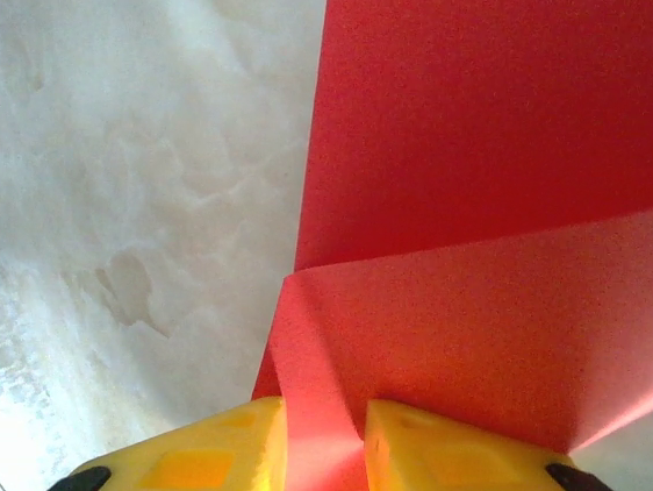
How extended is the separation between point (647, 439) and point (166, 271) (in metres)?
0.116

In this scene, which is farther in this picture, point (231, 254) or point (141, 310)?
point (141, 310)

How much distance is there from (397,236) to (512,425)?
3.4cm

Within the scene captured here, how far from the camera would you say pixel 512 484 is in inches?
2.34

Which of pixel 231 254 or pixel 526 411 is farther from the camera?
pixel 231 254

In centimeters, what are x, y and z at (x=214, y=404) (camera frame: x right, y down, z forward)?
(-3.3, 4.7, 13.5)

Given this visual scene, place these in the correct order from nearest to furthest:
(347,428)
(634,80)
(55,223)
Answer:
(634,80), (347,428), (55,223)

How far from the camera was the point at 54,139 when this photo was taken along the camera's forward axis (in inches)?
6.28

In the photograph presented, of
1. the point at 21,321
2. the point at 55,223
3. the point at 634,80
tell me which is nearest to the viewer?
the point at 634,80

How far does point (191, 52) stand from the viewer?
0.326ft

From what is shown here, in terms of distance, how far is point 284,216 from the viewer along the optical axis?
0.094 m

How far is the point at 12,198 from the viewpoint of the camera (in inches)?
8.20

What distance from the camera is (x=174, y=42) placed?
0.102 metres

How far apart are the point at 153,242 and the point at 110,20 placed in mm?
59

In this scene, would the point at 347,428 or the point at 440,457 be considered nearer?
the point at 440,457

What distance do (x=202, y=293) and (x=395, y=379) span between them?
6.3 cm

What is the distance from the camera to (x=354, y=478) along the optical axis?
0.307 ft

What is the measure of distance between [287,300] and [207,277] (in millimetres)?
37

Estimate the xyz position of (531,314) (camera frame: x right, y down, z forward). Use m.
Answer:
(0.028, 0.010, 0.062)

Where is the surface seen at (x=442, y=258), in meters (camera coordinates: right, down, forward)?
(0.017, 0.002, 0.069)

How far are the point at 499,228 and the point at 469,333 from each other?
0.017m

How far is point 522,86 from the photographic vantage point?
0.056 metres

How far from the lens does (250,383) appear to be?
0.119 meters
